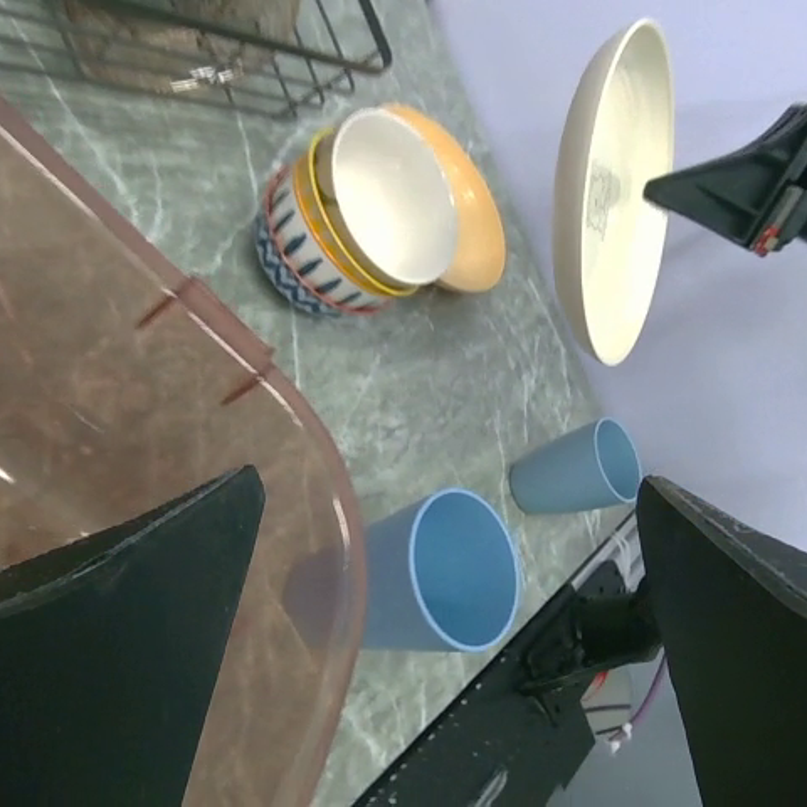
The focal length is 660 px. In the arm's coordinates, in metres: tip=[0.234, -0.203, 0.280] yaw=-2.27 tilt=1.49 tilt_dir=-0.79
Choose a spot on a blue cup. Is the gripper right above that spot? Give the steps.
Blue cup: at (584, 471)
Where the gripper would land: (29, 648)
Gap right in the image ≈ 0.341 m
Gap up in the image ≈ 0.194 m
Image right, in the arm's axes = (cos(yaw), sin(yaw)) = (cos(-2.27), sin(-2.27)) = (-0.644, -0.765)
Image up, in the arm's axes = (-sin(yaw), cos(yaw)) = (0.765, -0.644)
Move = gap right × image right + gap up × image up = 0.341 × (-0.644, -0.765) + 0.194 × (0.765, -0.644) = (-0.071, -0.386) m
New position = tip + move = (0.234, -0.203) + (-0.071, -0.386) = (0.163, -0.589) m
Distance to move = √((-0.071)² + (-0.386)²) = 0.392 m
Lined up (within 0.02 m)? 0.392 ≥ 0.02, so no
